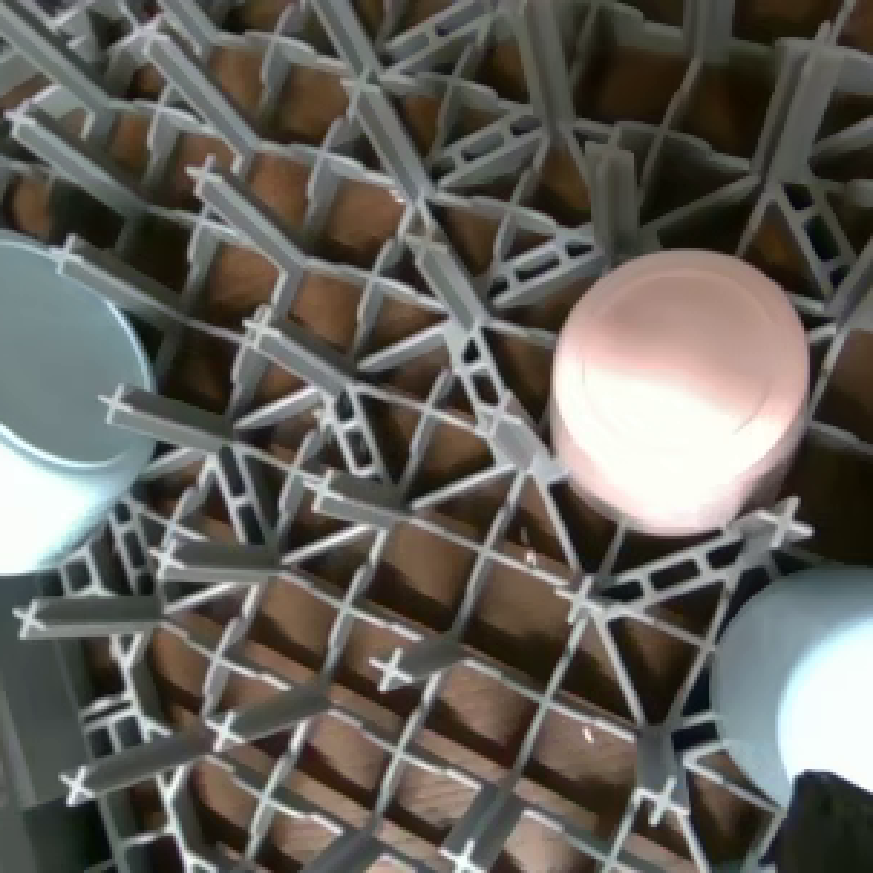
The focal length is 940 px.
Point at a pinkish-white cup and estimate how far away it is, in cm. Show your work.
Pixel: (681, 341)
Opposite edges: (554, 393), (805, 393)
Apparent size = 805 - 554 = 251 px
Physical size ≈ 5.6 cm
Depth = focal length · physical size / apparent size = 940 · 5.6 / 251 = 21.0 cm
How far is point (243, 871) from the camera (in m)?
0.341
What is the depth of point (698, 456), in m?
0.218
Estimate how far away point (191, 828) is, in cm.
35.8
